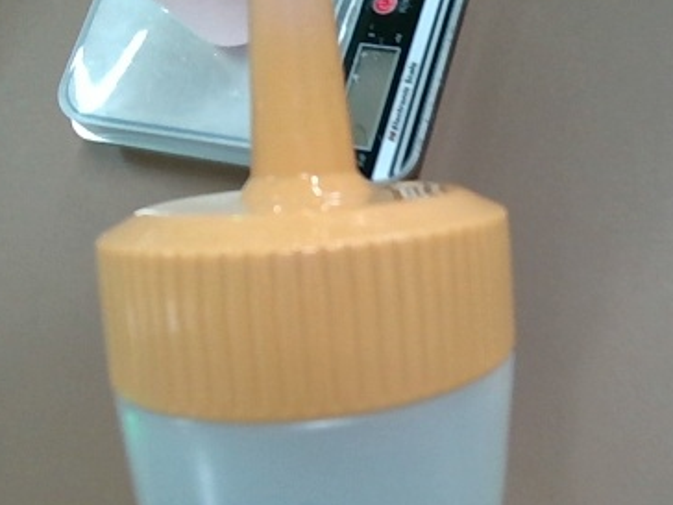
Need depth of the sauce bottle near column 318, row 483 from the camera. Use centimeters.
7.5 centimeters
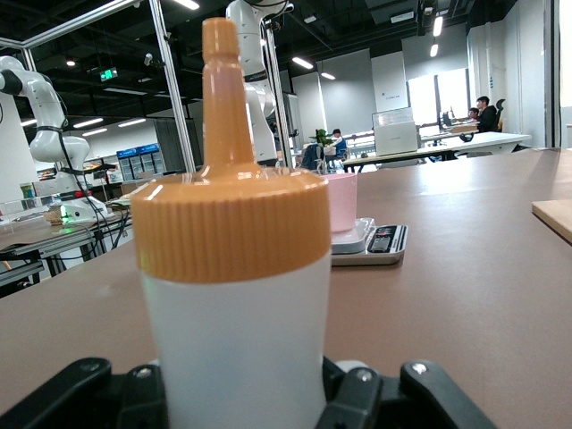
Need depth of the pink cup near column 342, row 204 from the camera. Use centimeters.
51.7 centimeters
